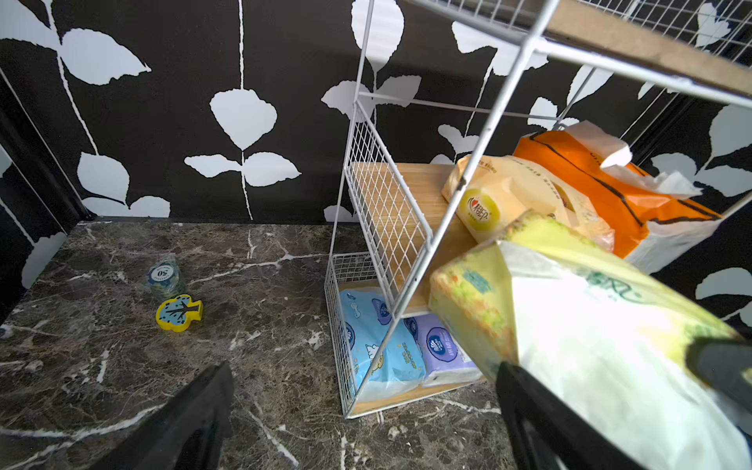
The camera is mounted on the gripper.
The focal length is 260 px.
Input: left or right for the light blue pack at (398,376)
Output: Right.
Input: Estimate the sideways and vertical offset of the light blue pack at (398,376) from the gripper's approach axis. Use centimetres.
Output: 3.7 cm to the right and 22.1 cm down.
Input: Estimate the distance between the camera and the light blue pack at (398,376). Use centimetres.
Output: Approx. 33.5 cm.
